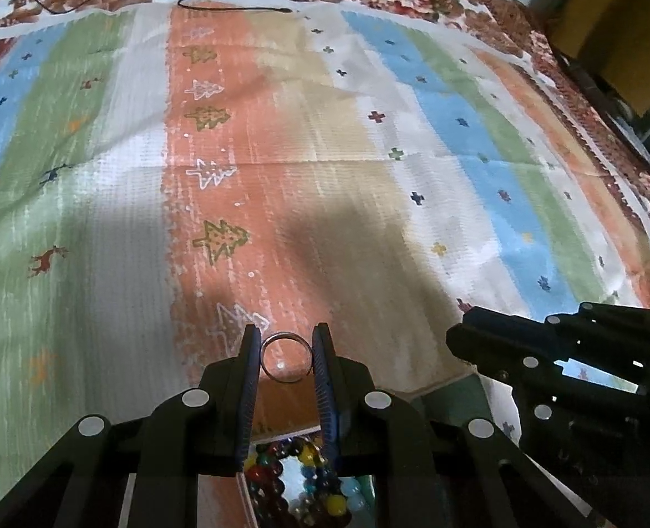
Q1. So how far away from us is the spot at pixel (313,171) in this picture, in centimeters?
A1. About 30.1 cm from the camera.

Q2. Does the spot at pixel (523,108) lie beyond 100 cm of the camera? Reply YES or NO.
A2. NO

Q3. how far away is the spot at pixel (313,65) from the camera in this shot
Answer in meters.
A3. The spot at pixel (313,65) sits about 0.398 m away.

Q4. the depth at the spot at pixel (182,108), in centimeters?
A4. It's 29.4 cm away.

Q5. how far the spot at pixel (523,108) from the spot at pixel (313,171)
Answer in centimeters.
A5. Estimated: 53.7 cm.

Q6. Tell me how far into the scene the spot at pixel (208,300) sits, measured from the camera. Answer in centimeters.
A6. 22.0 cm, roughly.

